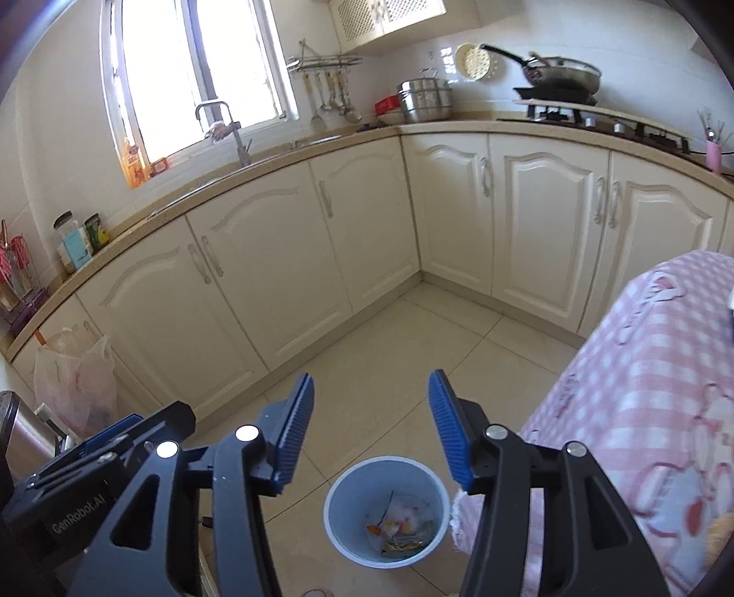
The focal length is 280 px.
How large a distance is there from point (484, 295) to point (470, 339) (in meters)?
0.219

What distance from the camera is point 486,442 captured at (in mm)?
73

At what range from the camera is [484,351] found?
1012 mm

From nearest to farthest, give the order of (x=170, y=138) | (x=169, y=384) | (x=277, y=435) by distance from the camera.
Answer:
(x=277, y=435) < (x=169, y=384) < (x=170, y=138)

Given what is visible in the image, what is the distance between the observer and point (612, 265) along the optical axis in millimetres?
622

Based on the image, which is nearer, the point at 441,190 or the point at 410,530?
the point at 410,530

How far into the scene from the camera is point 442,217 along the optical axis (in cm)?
110.9

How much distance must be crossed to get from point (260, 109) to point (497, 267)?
1.486 m

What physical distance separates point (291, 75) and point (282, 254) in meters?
1.073

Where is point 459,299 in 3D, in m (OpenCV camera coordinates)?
(0.421, -0.039, 1.282)

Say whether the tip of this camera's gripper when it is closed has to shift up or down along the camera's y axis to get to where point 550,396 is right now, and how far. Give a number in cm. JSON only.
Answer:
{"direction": "down", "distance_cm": 8.5}

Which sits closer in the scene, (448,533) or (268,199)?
(448,533)

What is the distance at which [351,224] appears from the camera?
3.376 ft

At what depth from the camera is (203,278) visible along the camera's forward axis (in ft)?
2.447

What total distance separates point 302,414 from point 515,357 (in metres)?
1.031

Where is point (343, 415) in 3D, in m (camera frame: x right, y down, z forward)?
(-0.090, 0.372, 0.923)

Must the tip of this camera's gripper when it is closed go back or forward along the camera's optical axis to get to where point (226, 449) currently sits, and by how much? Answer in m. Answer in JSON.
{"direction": "back", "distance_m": 0.063}

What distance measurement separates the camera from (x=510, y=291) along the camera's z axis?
1.032 m

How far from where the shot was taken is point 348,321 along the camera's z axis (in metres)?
1.223

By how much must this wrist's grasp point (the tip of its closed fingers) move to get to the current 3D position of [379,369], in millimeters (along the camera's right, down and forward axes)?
(35, 199, 926)

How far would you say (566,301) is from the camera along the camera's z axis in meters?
0.834

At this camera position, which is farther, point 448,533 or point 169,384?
point 169,384

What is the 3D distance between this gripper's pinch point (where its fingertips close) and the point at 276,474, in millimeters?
70

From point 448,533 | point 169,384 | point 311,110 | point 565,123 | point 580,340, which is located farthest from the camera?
point 311,110

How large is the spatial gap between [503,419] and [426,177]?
0.937 m

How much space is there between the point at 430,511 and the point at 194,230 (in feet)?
3.262

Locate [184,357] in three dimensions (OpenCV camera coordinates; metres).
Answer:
(-0.617, 0.164, 0.786)
